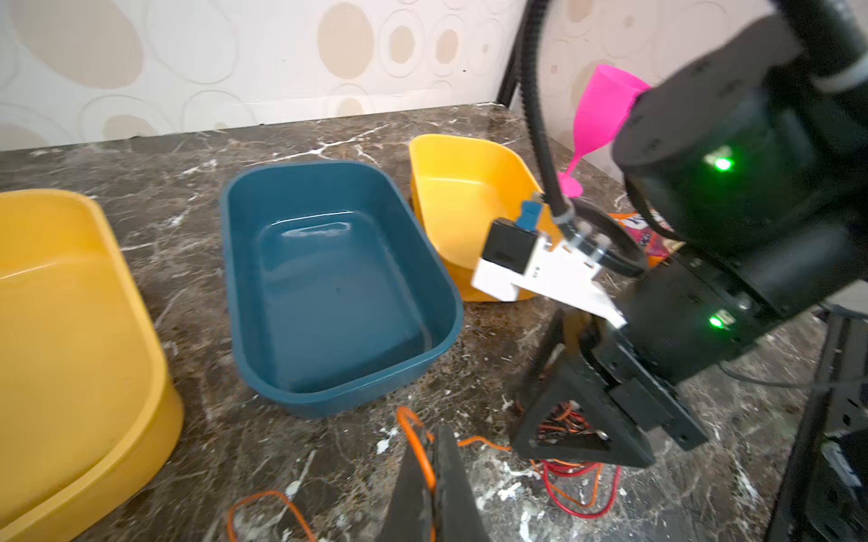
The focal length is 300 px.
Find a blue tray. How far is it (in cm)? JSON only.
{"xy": [345, 301], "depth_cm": 29.9}
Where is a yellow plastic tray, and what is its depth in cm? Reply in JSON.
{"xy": [91, 416], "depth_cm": 20.4}
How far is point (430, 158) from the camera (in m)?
0.439
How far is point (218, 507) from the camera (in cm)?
19.1
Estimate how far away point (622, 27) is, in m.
0.571
